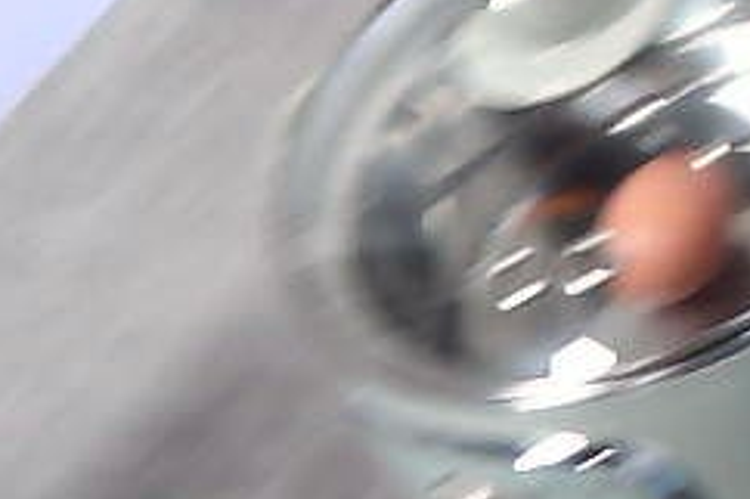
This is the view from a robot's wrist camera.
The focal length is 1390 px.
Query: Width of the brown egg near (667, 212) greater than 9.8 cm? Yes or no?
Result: no
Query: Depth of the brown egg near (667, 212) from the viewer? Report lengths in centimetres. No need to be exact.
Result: roughly 46 cm
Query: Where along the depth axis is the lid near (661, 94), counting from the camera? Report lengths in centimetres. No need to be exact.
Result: roughly 51 cm
